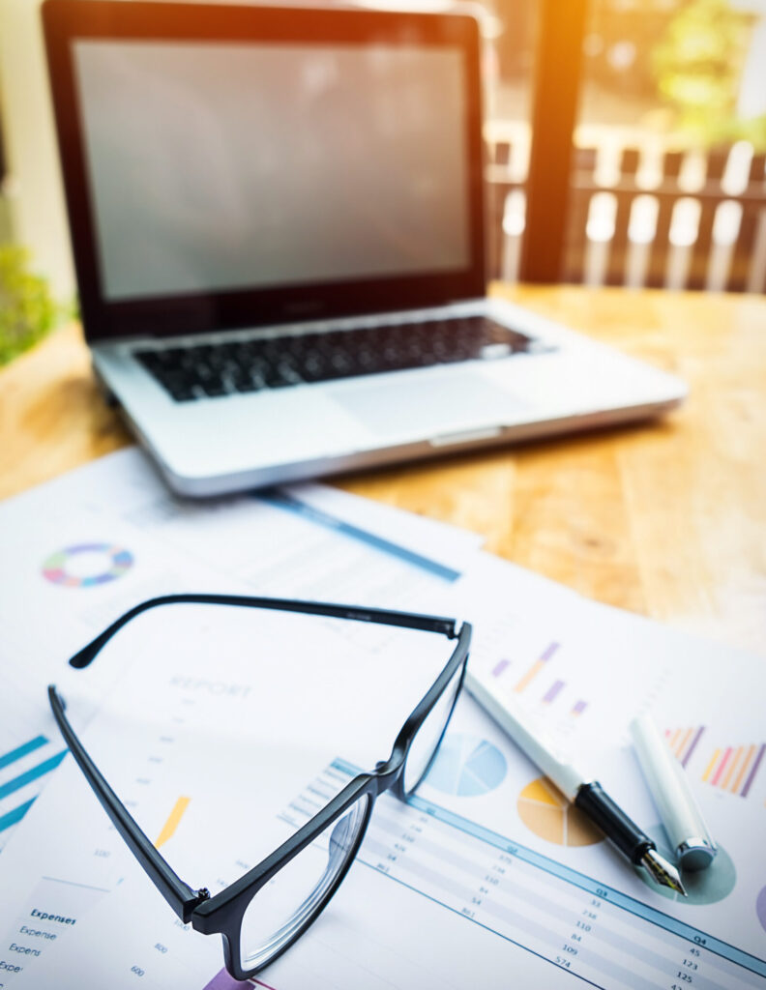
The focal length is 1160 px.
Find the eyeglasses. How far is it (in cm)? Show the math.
Pixel: (321, 837)
Edge pixels: (185, 920), (443, 618)
Size in pixels = sqrt((443 - 185)**2 + (920 - 618)**2) = 397 px
Real size ~ 11.7 cm
Depth = focal length * real size / size in pixels = 1160 * 11.7 / 397 = 34.2 cm
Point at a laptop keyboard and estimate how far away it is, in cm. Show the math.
Pixel: (327, 355)
Edge pixels: (152, 372), (532, 339)
Size in pixels = sqrt((532 - 152)**2 + (372 - 339)**2) = 381 px
Real size ~ 21.3 cm
Depth = focal length * real size / size in pixels = 1160 * 21.3 / 381 = 64.9 cm
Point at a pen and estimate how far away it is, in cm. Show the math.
Pixel: (579, 790)
Edge pixels: (467, 677), (685, 893)
Size in pixels = sqrt((685 - 467)**2 + (893 - 677)**2) = 307 px
Real size ~ 9.8 cm
Depth = focal length * real size / size in pixels = 1160 * 9.8 / 307 = 37.0 cm
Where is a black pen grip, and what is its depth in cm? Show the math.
Pixel: (613, 821)
Edge pixels: (579, 787), (643, 855)
Size in pixels = sqrt((643 - 579)**2 + (855 - 787)**2) = 93 px
Real size ~ 2.9 cm
Depth = focal length * real size / size in pixels = 1160 * 2.9 / 93 = 36.2 cm
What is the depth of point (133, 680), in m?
0.42
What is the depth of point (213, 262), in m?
0.67
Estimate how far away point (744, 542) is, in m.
0.53
